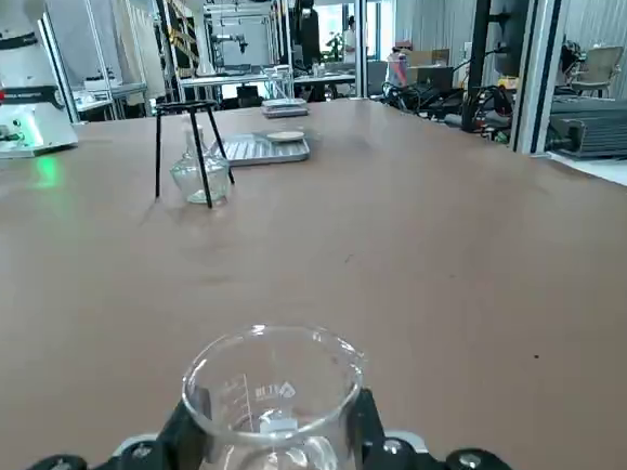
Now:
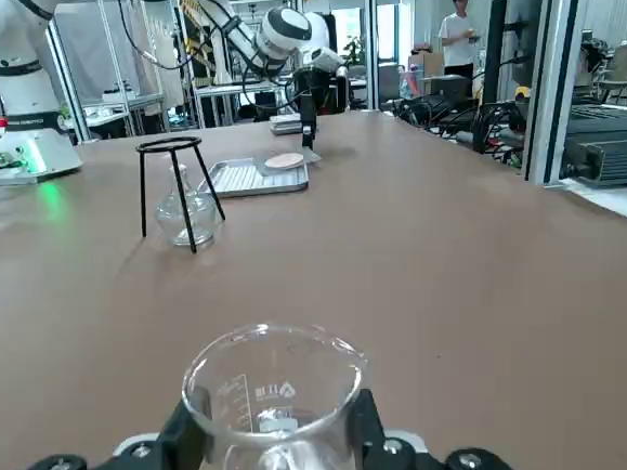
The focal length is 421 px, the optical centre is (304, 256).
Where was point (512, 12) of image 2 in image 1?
[497, 4]
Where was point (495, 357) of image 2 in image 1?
[501, 276]
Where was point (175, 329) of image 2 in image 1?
[206, 263]
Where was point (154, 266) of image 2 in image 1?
[173, 219]
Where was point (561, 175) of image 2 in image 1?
[546, 147]
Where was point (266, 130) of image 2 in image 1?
[259, 114]
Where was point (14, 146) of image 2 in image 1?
[11, 119]
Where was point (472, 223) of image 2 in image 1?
[468, 184]
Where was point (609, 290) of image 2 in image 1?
[594, 230]
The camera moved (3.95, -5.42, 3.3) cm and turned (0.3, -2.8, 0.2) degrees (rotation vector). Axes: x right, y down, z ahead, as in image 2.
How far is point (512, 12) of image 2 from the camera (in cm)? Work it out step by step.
In image 1: (497, 4)
Lens distortion: small
Corrected for the turn = (497, 4) rotated by (-0.3, 2.8, -0.2) degrees = (521, 0)
Disparity in y = 0 - 12 = -12 px
Pixels from centre = 0 - 256 = -256 px
Depth = (focal length * move down - pixels from centre * move ahead) / disparity = (421 * (-5.42) - (-256) * 3.3) / (-12) = (-2281.82 - (-844.8)) / (-12) = -1437.02 / (-12) = 119.8 cm
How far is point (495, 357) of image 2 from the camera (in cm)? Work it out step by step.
In image 1: (501, 276)
Lens distortion: small
Corrected for the turn = (501, 276) rotated by (-0.3, 2.8, -0.2) degrees = (527, 278)
Disparity in y = 278 - 357 = -79 px
Pixels from centre = 278 - 256 = 22 px
Depth = (focal length * move down - pixels from centre * move ahead) / disparity = (421 * (-5.42) - 22 * 3.3) / (-79) = (-2281.82 - 72.6) / (-79) = -2354.42 / (-79) = 29.8 cm
